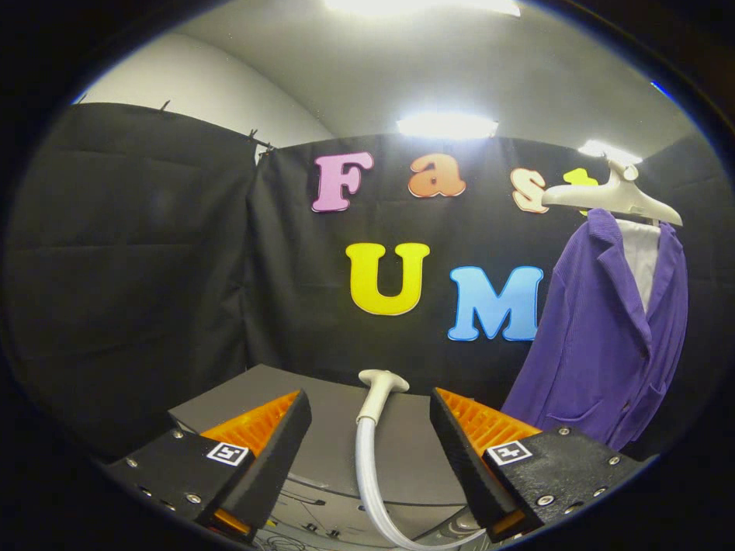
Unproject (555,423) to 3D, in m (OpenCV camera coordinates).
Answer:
(0.323, 0.285, 0.269)

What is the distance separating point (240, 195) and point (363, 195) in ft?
1.913

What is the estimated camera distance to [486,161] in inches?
34.62

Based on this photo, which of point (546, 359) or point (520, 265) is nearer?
point (546, 359)

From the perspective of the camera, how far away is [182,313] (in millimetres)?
754

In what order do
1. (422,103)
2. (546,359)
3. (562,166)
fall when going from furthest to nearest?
(422,103) > (562,166) > (546,359)

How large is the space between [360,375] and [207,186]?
3.353ft

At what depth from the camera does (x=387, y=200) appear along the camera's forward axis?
96.7 centimetres

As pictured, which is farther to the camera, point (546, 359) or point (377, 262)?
point (377, 262)

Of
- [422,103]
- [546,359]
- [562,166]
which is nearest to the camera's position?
[546,359]

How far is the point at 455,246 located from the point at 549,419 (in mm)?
735

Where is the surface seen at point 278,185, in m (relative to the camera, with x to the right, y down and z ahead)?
(-0.405, -0.475, 1.044)

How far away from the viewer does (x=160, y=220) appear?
2.219 feet

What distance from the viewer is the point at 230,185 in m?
0.981

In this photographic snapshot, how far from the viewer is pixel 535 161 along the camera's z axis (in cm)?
82.6

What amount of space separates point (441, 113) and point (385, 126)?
65.6cm

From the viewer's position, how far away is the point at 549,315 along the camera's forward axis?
33.4 cm

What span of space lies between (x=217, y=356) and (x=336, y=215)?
83.2 cm

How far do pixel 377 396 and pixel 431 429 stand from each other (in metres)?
0.121

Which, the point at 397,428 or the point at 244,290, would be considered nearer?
the point at 397,428

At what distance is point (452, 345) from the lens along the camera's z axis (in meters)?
0.862

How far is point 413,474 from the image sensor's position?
0.787 ft

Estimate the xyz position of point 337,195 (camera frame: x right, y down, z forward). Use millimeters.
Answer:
(-126, -385, 1010)
